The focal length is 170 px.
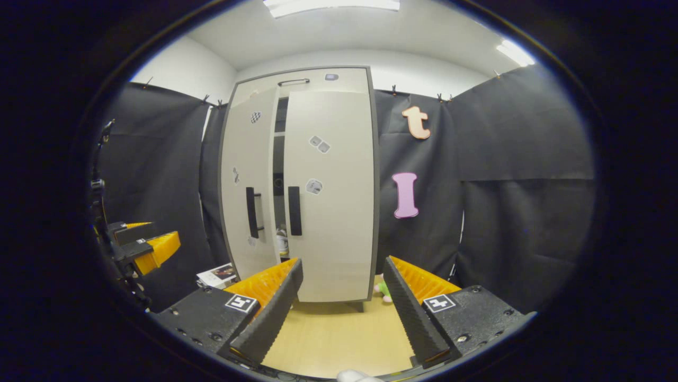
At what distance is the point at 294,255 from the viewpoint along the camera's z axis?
475 mm

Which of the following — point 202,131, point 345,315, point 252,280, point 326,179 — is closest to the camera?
point 252,280

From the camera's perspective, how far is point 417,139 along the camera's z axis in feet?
3.261

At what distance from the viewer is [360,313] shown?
1.897 feet

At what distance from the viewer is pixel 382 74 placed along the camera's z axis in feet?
3.209

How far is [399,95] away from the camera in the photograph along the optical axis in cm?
98.2

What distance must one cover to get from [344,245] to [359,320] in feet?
1.426

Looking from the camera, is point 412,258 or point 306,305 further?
point 412,258

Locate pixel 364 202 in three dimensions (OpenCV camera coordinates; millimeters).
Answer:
(70, 26, 478)

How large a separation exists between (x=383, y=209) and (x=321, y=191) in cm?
67.3

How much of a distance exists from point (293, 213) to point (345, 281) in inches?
12.43

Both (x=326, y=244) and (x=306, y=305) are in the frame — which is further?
(x=306, y=305)

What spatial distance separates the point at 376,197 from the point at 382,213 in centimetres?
59.1

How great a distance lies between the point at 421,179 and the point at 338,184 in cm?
76.6

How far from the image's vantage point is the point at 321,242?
478mm

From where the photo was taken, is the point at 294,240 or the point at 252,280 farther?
the point at 294,240

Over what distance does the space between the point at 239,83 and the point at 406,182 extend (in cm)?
107.5

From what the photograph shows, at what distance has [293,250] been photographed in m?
0.473

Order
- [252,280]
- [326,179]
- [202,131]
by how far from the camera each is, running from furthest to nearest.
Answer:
[202,131], [326,179], [252,280]

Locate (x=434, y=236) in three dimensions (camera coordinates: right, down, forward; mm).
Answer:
(661, 332, 1023)

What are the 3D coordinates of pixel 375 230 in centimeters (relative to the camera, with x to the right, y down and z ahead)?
(10.6, 12.1, 49.3)

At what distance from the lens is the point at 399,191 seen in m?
1.021

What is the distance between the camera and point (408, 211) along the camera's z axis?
1023mm
